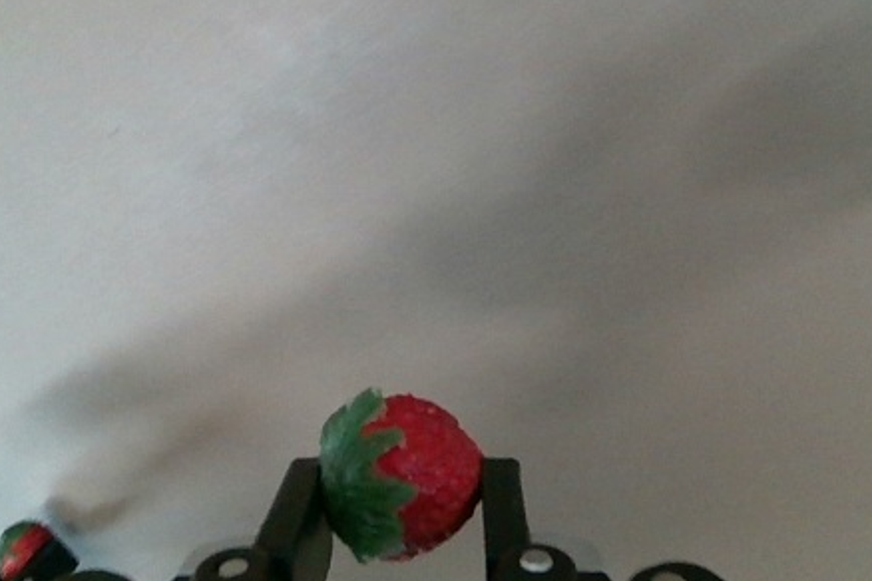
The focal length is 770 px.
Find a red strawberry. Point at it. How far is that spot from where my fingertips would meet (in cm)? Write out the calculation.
Where the fingertips would meet: pixel (404, 498), depth ≈ 16.4 cm
Red strawberry: pixel (399, 458), depth ≈ 13.9 cm
Ahead = object depth - fingertip depth = 13.9 - 16.4 = -2.5 cm
Right of the fingertips ≈ 0.1 cm
Down from the fingertips ≈ -1.6 cm
Total distance = √(ahead² + right² + down²) = √((-2.5)² + 0.1² + (-1.6)²) = 3.0 cm
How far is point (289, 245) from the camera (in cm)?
28.0
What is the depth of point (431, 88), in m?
0.24
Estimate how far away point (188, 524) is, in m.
0.38
